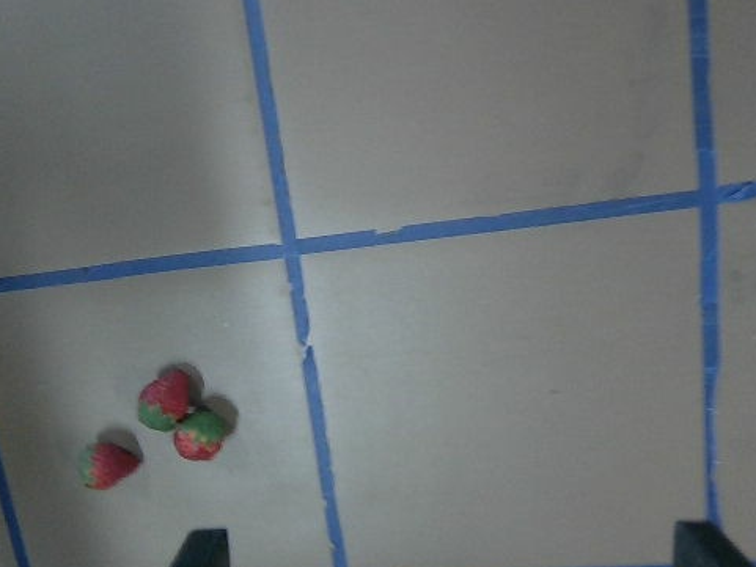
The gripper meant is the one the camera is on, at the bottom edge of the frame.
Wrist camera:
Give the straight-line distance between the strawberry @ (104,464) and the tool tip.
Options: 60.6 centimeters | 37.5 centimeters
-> 37.5 centimeters
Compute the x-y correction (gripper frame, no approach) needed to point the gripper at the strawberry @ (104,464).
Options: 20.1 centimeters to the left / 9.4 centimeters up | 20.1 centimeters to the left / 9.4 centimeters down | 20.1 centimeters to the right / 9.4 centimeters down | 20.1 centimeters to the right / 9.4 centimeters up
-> 20.1 centimeters to the left / 9.4 centimeters down
